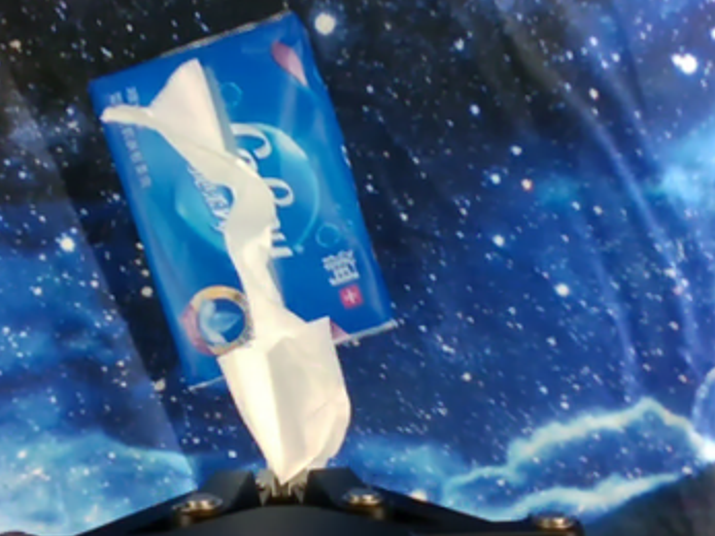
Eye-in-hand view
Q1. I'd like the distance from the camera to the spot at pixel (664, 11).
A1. 43.8 centimetres

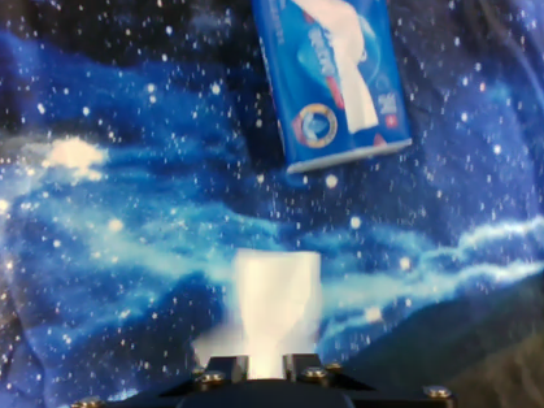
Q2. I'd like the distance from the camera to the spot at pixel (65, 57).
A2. 45.9 centimetres

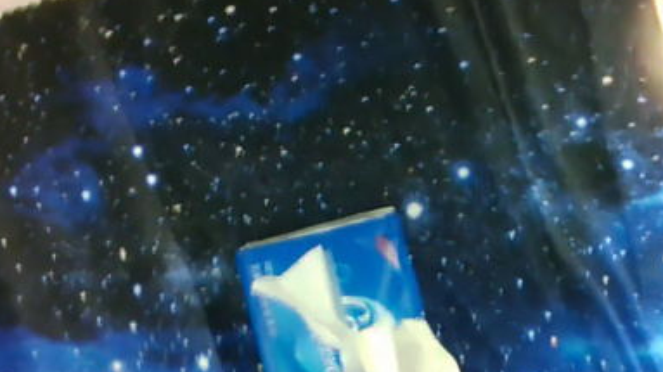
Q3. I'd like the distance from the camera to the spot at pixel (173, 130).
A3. 48.2 centimetres

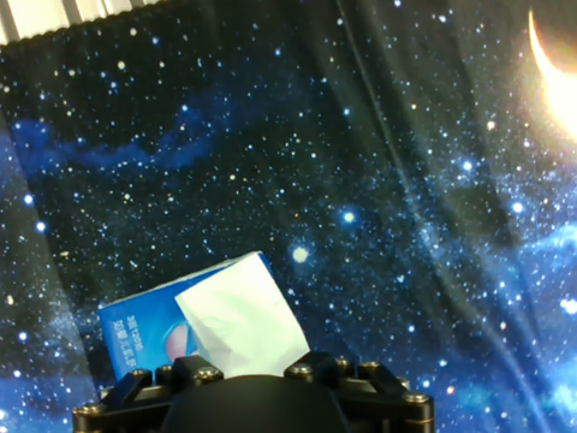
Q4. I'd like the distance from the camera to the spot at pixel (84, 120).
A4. 32.8 centimetres

